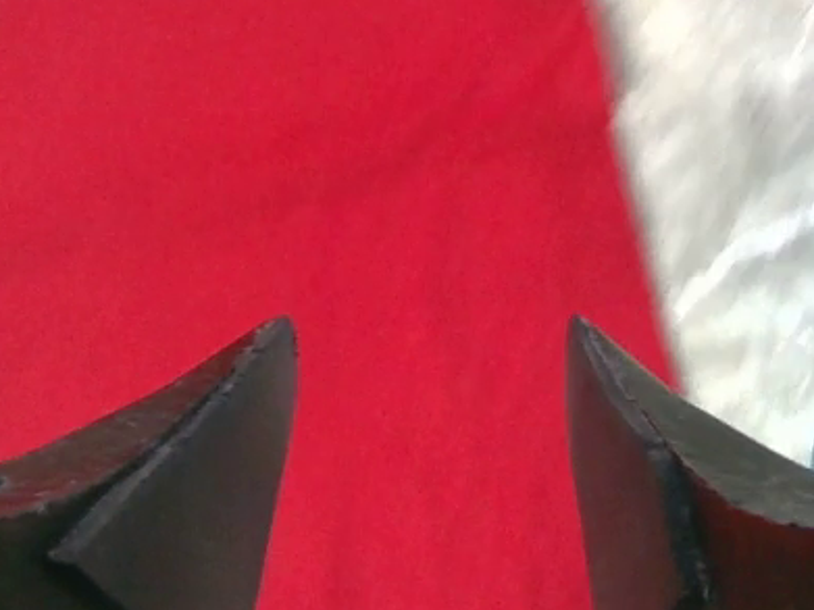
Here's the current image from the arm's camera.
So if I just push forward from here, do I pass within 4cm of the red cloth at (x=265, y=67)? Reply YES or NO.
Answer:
NO
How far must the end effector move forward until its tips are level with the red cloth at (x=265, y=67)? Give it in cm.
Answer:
About 14.3cm along the axis.
